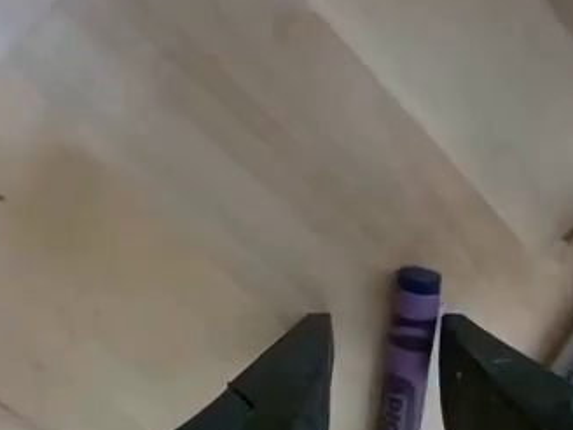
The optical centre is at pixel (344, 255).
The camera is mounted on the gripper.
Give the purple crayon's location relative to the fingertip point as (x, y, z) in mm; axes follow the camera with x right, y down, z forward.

(2, 8, 3)

